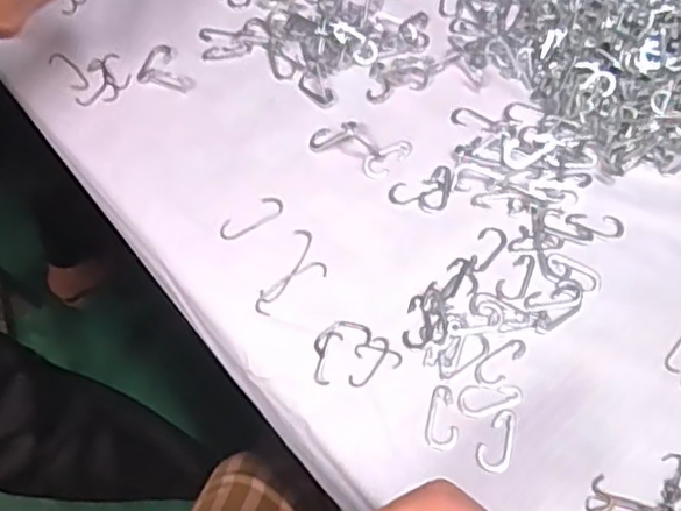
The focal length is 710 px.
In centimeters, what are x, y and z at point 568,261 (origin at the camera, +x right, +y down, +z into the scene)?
(14.5, 0.4, 44.1)

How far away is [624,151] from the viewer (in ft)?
1.514

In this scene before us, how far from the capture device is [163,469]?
0.948 meters

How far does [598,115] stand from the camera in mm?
477

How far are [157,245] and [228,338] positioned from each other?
0.266 feet

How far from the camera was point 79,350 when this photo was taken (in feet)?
4.283

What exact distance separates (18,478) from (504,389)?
0.634 m

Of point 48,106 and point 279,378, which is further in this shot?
point 48,106

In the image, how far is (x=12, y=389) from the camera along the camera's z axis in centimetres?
78.0

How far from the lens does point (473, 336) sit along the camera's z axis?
0.421 metres

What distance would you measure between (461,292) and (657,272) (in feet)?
0.407

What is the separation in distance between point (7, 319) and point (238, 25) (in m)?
0.858

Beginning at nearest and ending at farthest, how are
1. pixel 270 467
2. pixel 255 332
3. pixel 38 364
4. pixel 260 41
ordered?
pixel 255 332, pixel 260 41, pixel 270 467, pixel 38 364

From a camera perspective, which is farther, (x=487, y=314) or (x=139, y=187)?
(x=139, y=187)

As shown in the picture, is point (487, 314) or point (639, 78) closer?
point (487, 314)

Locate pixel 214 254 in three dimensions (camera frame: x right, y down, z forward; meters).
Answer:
(-0.080, 0.000, 0.466)

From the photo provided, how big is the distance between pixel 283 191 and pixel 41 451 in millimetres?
518

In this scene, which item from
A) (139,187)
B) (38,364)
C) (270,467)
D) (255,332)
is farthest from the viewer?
(38,364)

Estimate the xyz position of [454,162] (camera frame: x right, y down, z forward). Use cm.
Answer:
(7.8, -6.3, 48.0)

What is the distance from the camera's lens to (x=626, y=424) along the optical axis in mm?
389

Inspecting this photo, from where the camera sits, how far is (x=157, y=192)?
48.6 cm

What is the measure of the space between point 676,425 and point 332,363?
0.661 ft

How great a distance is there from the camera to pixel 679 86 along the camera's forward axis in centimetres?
46.6
